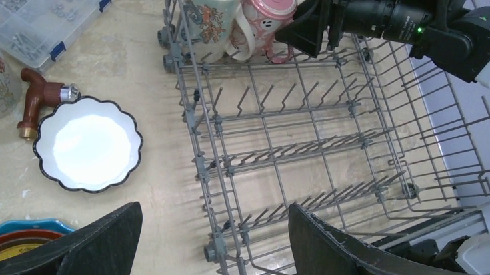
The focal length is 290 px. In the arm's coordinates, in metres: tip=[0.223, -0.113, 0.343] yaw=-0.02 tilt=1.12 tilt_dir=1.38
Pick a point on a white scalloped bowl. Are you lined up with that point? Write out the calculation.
White scalloped bowl: pixel (89, 142)
Where the gripper would land if it went straight down: (150, 226)
Gap right in the image ≈ -0.100 m
Gap up in the image ≈ 0.122 m
Image right, in the arm's axes = (cos(yaw), sin(yaw)) = (cos(-0.02), sin(-0.02)) = (1.000, -0.020)
Image up, in the arm's axes = (-sin(yaw), cos(yaw)) = (0.020, 1.000)
Move = gap right × image right + gap up × image up = -0.100 × (1.000, -0.020) + 0.122 × (0.020, 1.000) = (-0.098, 0.124) m
New position = tip + move = (0.223, -0.113) + (-0.098, 0.124) = (0.125, 0.011) m
Distance to move = √((-0.098)² + 0.124²) = 0.158 m
Lined up (within 0.02 m)? 0.158 ≥ 0.02, so no
